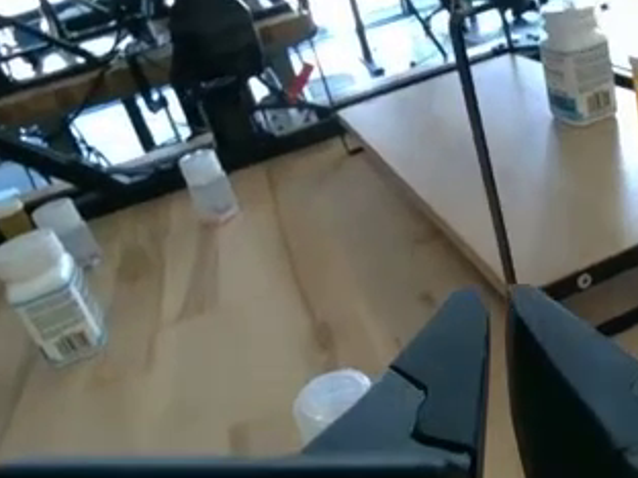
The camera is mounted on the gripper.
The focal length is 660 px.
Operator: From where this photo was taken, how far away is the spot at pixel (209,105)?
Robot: 71.2 centimetres
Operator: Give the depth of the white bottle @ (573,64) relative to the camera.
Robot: 41.6 centimetres
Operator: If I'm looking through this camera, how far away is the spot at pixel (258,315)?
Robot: 45.2 centimetres
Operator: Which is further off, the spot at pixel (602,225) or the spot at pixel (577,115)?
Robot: The spot at pixel (577,115)
